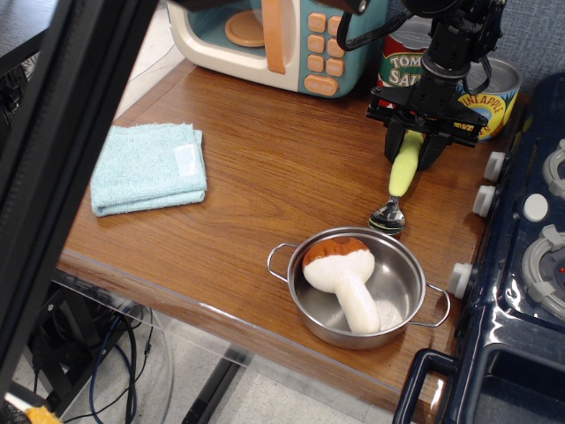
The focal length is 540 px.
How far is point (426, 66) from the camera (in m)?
0.433
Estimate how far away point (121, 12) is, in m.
0.163
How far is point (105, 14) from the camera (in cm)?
15.9
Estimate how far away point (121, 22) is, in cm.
16.4
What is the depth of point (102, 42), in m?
0.162
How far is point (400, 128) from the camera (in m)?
0.484
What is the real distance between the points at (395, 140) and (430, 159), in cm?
3.8
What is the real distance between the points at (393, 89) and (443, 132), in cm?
5.9
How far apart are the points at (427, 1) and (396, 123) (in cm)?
17.6
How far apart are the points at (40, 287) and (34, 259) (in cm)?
1.3
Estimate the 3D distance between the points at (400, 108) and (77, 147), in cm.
36.4
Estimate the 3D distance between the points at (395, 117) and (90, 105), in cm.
35.6
